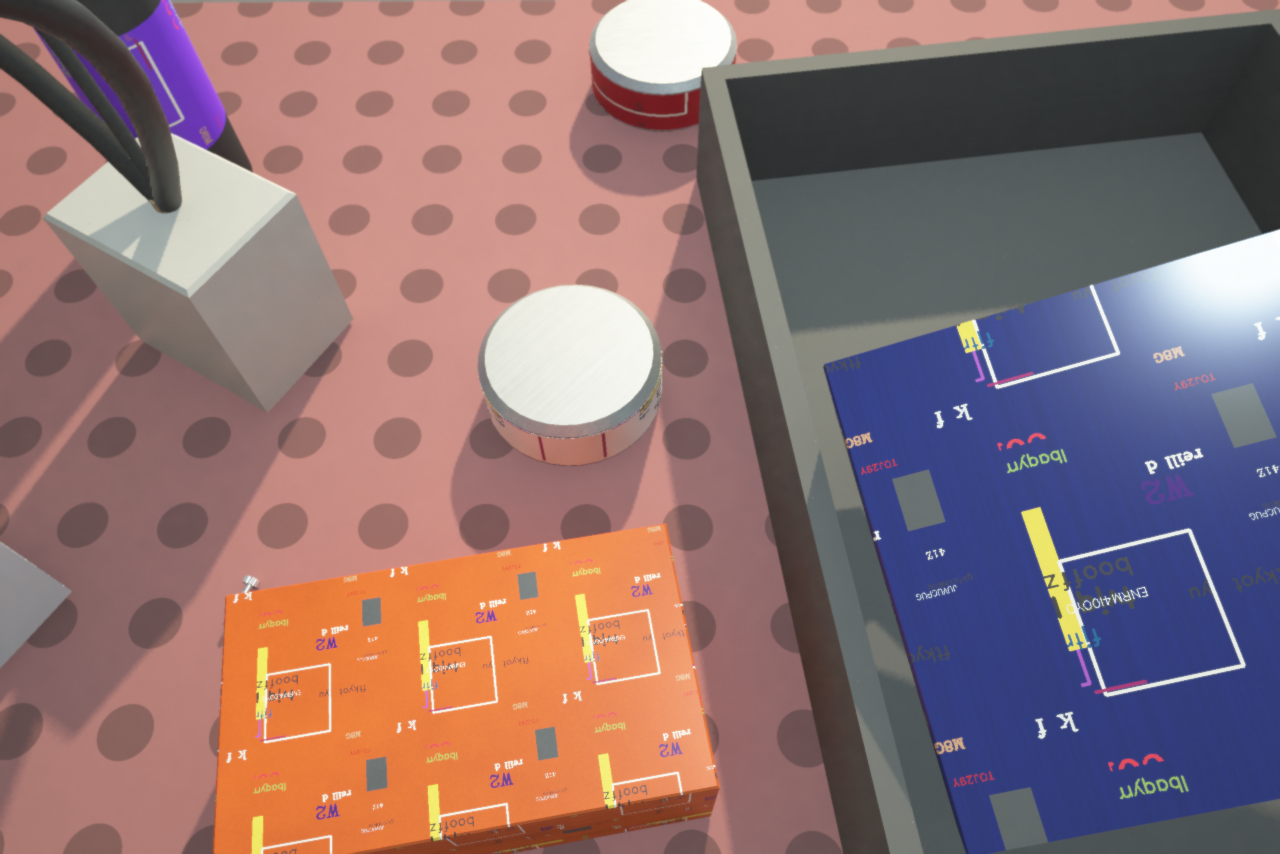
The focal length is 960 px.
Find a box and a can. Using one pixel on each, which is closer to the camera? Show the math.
Box: pixel (463, 705), depth ≈ 33.0 cm
Can: pixel (571, 374), depth ≈ 43.2 cm
Compare the depths: 33.0 < 43.2
Closer: box
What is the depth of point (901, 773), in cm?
30.6
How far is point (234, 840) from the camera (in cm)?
31.0
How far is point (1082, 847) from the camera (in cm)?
36.0
